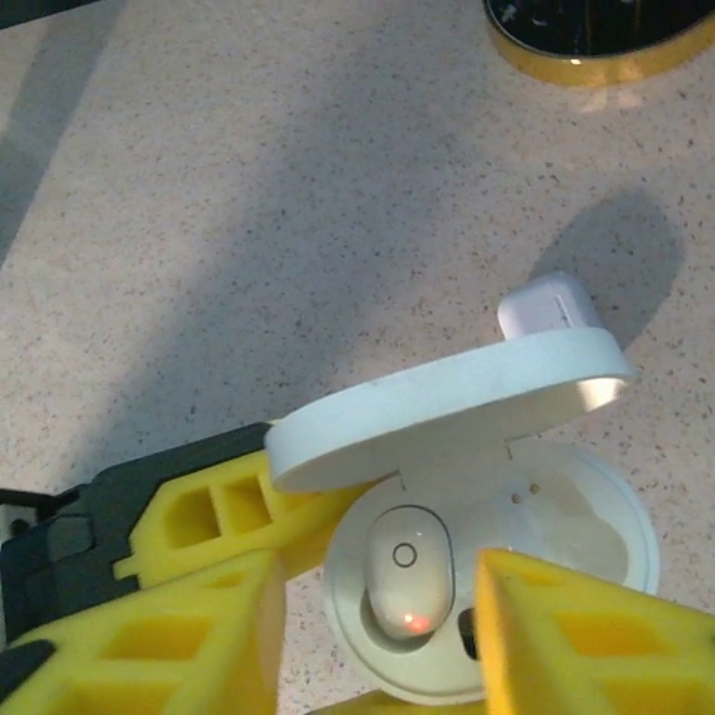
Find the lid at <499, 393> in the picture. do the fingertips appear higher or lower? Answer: lower
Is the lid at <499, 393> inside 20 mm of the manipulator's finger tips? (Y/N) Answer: N
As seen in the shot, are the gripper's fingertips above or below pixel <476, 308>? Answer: below
